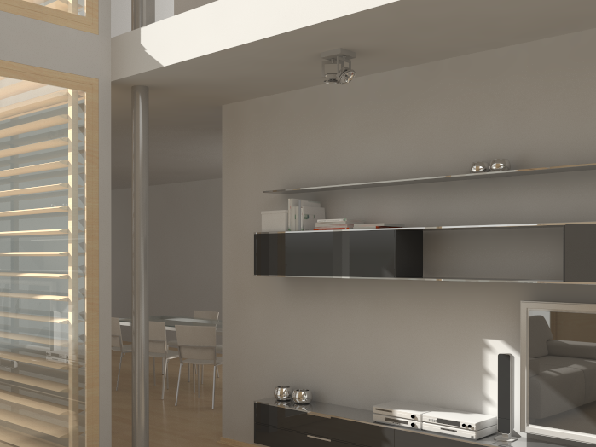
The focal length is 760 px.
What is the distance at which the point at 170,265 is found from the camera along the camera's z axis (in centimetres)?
1235

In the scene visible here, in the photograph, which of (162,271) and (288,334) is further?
(162,271)

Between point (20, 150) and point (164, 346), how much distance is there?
11.8ft

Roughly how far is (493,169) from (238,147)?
225 centimetres

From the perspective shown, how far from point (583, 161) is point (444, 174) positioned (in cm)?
84

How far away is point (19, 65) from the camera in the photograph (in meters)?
4.70

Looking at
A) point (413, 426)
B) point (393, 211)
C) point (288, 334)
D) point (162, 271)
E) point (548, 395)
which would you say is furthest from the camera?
point (162, 271)

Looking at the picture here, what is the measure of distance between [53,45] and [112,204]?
28.9 feet

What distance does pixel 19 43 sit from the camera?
15.4 ft

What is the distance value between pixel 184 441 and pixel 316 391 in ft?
4.40

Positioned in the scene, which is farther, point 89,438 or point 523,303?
point 89,438

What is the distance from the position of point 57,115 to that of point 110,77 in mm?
521

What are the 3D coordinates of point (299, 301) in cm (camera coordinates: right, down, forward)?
(1, 57, 547)

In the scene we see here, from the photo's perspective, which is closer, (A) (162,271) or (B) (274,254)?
(B) (274,254)

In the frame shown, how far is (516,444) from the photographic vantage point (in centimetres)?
415

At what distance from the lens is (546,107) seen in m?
4.33

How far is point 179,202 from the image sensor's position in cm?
1225

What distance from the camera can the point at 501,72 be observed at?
452 cm

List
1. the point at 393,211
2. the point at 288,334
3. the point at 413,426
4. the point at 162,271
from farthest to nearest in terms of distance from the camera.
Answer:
1. the point at 162,271
2. the point at 288,334
3. the point at 393,211
4. the point at 413,426

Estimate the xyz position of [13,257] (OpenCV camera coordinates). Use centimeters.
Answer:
(-178, 21, 461)

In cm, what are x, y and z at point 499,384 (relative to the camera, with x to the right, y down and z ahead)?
(113, 91, 429)

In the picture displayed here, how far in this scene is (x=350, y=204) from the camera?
5.21 meters

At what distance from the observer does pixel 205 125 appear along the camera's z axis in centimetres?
701
